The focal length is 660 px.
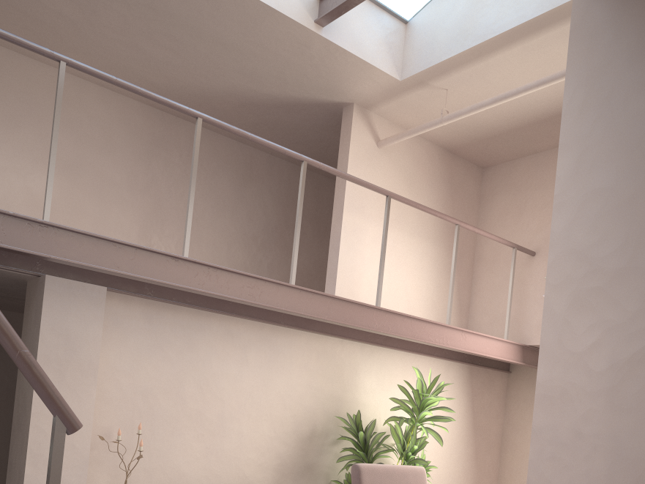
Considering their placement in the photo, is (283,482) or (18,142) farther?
(18,142)

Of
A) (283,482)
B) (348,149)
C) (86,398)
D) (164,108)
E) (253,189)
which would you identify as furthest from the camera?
(253,189)

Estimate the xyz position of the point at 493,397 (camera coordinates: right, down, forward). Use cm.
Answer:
(197, 173, 738)

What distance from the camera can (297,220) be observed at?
16.9ft

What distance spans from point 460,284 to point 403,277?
87 cm

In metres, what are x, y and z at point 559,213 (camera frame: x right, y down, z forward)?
(0.48, -0.06, 1.39)

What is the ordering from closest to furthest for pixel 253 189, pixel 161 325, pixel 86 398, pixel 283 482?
pixel 86 398, pixel 161 325, pixel 283 482, pixel 253 189

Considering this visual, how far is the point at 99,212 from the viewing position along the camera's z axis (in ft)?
22.5

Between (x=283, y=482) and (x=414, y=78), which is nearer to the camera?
(x=283, y=482)

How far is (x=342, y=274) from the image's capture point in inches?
252

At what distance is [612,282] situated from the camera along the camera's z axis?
125cm

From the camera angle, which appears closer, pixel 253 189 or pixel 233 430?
pixel 233 430

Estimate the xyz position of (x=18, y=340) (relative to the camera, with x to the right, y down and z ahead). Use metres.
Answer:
(-0.81, 0.26, 1.80)

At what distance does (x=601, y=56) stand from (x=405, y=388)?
4799 mm

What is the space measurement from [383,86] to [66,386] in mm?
3777

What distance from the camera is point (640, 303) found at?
3.90 feet

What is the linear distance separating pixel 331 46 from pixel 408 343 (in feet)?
8.95

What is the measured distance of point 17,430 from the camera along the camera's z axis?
4.45 metres

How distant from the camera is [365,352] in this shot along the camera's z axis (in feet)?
20.7

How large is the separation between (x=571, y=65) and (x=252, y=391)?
445 centimetres

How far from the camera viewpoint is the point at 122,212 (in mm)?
7008

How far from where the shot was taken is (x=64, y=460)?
170 inches

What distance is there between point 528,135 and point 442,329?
2.25m
